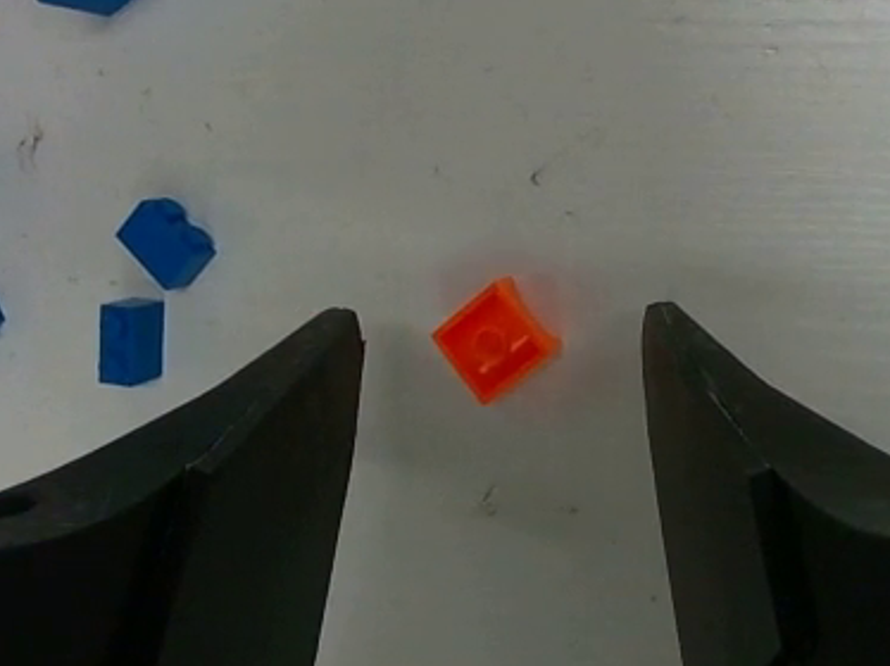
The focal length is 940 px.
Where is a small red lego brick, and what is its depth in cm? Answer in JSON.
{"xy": [493, 341], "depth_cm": 16.4}
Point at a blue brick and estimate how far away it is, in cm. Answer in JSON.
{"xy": [129, 322], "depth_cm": 18.2}
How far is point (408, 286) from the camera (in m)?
0.176
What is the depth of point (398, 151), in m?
0.175
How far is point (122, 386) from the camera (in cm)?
19.3
